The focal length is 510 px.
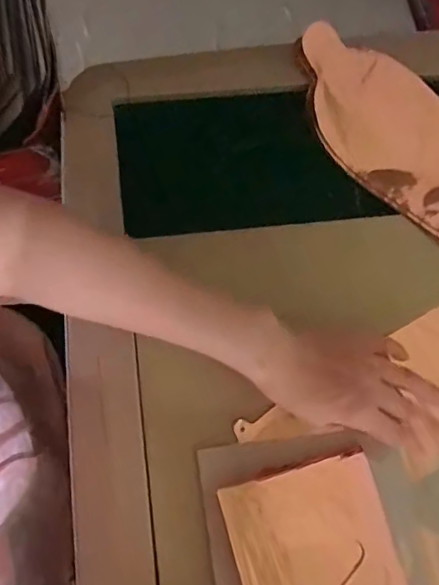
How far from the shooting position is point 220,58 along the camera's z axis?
473 mm

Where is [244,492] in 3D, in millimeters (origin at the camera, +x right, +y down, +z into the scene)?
(15, 144, 397)

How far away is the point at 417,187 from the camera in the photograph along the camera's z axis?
48.7 centimetres

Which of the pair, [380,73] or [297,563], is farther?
[380,73]

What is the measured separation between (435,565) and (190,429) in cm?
20.6

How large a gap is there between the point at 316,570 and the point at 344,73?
416mm

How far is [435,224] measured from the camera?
48.8cm

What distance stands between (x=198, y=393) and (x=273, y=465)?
0.081 m

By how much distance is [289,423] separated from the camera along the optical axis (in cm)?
42.9

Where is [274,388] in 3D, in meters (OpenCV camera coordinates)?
(0.037, 0.066, 0.384)

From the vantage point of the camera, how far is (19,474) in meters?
0.383

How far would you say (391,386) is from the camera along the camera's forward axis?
0.412m

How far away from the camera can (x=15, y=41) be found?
39.7 centimetres

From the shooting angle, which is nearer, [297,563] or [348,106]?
[297,563]

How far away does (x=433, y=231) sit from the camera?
0.480 metres

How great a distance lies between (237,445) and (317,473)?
0.206 ft

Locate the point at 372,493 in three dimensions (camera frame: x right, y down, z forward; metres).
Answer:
(0.112, 0.149, 0.424)

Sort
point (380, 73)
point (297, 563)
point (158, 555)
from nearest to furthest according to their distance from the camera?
point (297, 563) < point (158, 555) < point (380, 73)

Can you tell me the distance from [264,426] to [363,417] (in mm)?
80

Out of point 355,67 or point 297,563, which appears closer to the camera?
point 297,563

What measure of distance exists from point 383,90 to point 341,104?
0.047m

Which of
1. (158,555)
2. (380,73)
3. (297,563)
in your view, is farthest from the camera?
(380,73)

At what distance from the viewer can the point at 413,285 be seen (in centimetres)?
46.3
